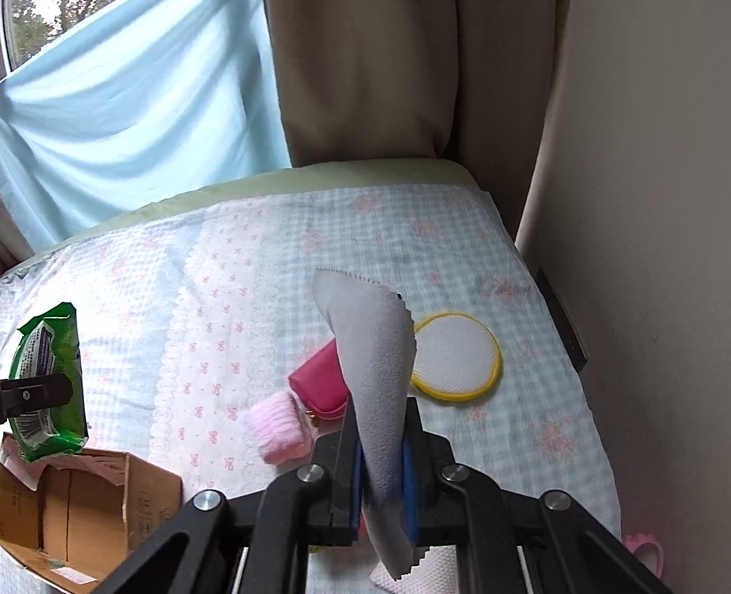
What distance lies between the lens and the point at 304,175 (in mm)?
670

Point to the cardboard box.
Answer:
(84, 518)

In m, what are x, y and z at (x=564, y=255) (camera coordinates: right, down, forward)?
(0.402, -0.091, 0.593)

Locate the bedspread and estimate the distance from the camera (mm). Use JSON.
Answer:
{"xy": [247, 256], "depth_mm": 516}

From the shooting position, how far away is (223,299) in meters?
0.464

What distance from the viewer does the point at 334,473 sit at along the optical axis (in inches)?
2.95

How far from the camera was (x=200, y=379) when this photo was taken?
385 mm

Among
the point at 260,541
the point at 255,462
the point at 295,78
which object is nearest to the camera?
the point at 260,541

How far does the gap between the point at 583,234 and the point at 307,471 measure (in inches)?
24.86

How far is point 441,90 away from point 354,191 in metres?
0.275

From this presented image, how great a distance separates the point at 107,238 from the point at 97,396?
435mm

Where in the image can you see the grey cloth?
[373,365]

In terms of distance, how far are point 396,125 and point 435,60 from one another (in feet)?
0.548

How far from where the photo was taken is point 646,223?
1.148 feet

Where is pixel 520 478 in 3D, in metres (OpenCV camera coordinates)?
(0.156, 0.180, 0.274)

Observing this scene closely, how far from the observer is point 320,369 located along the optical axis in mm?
336

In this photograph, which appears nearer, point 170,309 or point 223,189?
point 170,309

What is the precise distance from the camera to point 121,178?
0.829m

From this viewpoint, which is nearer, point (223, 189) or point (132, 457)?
point (132, 457)

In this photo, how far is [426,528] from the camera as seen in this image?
0.188 ft
